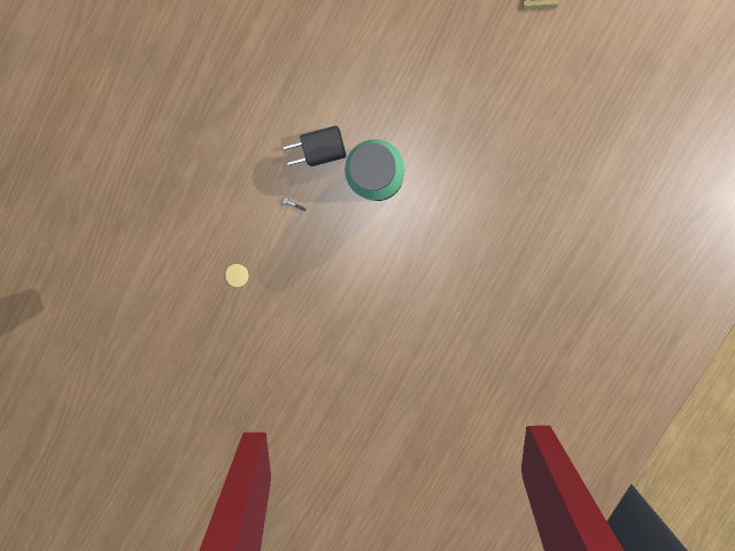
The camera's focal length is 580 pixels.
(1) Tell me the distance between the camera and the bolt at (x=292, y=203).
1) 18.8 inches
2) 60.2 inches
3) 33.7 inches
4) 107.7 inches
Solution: 1
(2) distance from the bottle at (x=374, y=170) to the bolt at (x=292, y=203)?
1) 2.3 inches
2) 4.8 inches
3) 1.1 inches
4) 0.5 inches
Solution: 2
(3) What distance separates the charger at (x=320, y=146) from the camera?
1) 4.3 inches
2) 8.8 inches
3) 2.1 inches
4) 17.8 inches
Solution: 4
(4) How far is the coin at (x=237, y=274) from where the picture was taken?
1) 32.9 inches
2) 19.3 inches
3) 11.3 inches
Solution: 2
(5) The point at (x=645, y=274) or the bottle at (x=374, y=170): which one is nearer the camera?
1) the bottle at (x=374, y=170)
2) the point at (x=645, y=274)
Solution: 1
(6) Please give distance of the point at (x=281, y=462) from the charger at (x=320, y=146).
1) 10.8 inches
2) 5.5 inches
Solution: 1
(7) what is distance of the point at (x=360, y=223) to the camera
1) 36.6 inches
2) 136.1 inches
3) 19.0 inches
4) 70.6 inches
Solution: 3
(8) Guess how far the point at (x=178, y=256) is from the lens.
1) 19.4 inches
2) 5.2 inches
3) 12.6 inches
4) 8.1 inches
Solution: 1
